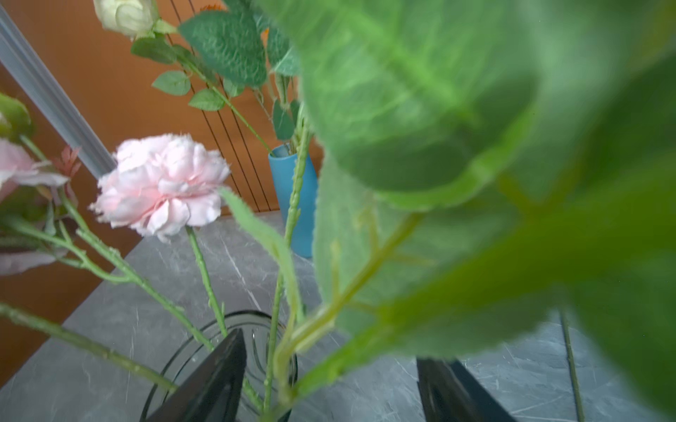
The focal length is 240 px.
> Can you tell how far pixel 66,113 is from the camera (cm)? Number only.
57.5
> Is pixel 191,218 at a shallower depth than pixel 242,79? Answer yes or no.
No.
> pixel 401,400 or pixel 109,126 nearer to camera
pixel 401,400
